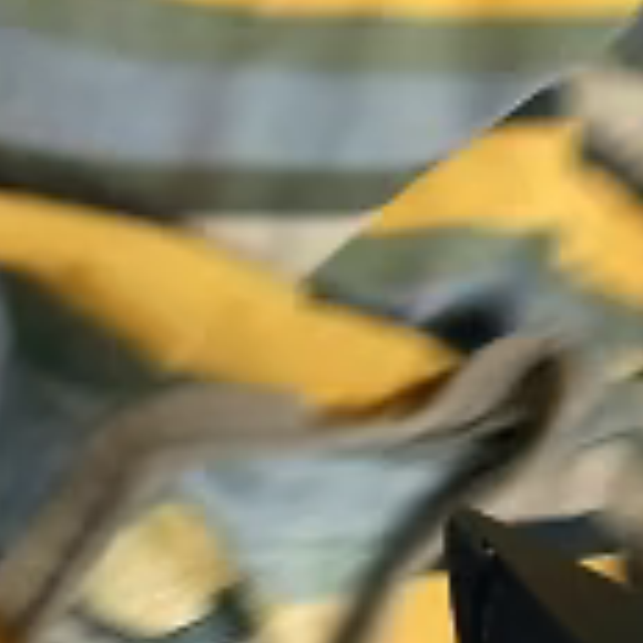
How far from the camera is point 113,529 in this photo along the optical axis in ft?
1.011

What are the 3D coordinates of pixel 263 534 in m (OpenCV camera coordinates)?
(-0.015, 0.057, 0.355)

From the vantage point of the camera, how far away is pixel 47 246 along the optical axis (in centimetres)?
25.7

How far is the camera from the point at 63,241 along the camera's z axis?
0.259 metres

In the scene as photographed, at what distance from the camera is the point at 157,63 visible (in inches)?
12.44

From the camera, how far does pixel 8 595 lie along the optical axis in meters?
0.295

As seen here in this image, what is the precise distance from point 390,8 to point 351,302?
0.266ft

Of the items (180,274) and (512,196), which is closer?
(180,274)

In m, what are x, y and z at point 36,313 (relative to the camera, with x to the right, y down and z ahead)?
(-0.058, -0.002, 0.269)

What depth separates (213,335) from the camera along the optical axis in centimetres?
31.2

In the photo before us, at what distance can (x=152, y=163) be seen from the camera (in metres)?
0.322

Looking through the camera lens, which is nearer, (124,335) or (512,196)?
(124,335)

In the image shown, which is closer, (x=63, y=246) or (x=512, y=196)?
(x=63, y=246)

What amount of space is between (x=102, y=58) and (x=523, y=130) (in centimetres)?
14.6

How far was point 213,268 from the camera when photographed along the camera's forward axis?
0.303 m

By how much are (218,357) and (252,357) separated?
0.014 metres

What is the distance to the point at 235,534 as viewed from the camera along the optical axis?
34.8 centimetres

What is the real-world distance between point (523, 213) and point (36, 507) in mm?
185

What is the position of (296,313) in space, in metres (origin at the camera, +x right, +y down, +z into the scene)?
(-0.006, -0.002, 0.345)

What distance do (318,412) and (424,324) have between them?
0.171 ft

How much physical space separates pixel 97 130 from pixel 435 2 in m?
0.113
